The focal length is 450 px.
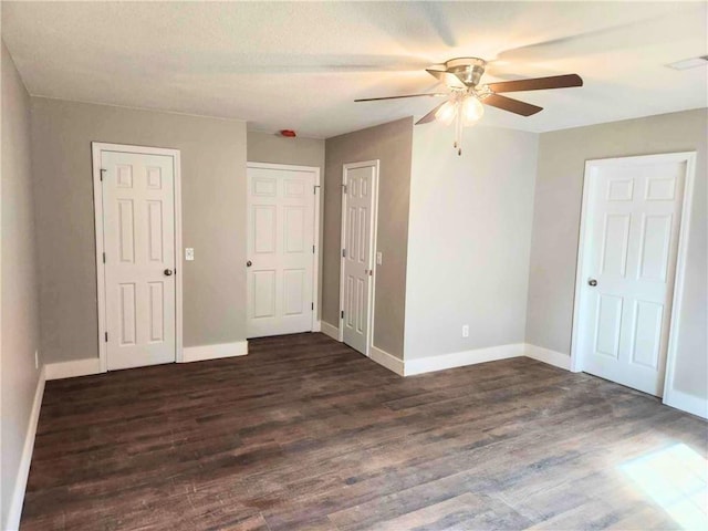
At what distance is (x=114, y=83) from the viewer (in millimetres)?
3330

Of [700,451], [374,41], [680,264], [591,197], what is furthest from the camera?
[591,197]

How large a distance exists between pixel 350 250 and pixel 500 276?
1.71 metres

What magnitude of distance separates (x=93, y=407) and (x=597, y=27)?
415 cm

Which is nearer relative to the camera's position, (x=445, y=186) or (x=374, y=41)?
(x=374, y=41)

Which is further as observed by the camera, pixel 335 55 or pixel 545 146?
pixel 545 146

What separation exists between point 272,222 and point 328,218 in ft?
2.32

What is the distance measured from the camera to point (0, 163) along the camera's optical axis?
219 centimetres

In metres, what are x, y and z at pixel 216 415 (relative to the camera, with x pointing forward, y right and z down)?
(3.48, -1.06, 1.15)

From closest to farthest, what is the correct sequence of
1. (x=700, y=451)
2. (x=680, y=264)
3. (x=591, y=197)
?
(x=700, y=451)
(x=680, y=264)
(x=591, y=197)

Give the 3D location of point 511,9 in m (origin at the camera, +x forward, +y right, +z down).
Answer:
(1.98, 0.69, -1.12)

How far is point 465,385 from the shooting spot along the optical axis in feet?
13.9

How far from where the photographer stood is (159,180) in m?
4.37

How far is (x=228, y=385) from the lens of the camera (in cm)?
408

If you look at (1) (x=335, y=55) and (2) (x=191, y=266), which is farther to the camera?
(2) (x=191, y=266)

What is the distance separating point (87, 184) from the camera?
4.08 metres

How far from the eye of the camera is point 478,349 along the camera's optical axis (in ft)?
16.1

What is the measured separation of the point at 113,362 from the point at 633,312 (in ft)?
16.2

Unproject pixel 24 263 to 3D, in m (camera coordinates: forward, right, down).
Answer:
(3.05, -2.22, -0.01)

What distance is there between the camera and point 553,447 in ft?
10.3

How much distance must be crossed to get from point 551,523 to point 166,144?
4.27 meters

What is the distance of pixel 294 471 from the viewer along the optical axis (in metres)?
2.77

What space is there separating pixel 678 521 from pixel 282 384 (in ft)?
9.73
